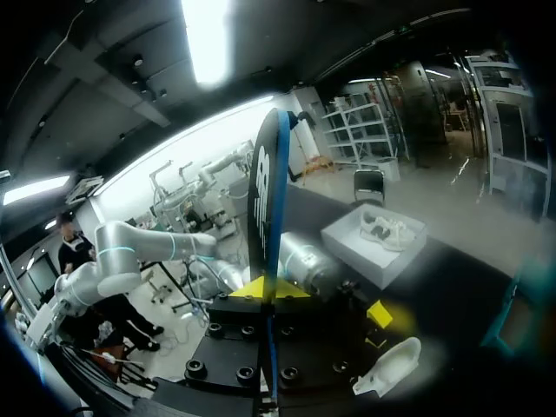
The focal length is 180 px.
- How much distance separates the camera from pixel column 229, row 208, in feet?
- 14.1 feet.
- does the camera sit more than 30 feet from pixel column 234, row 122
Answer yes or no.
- No.
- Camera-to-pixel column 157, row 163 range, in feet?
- 13.3 feet.
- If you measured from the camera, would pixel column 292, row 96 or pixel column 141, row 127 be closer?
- Pixel column 141, row 127.
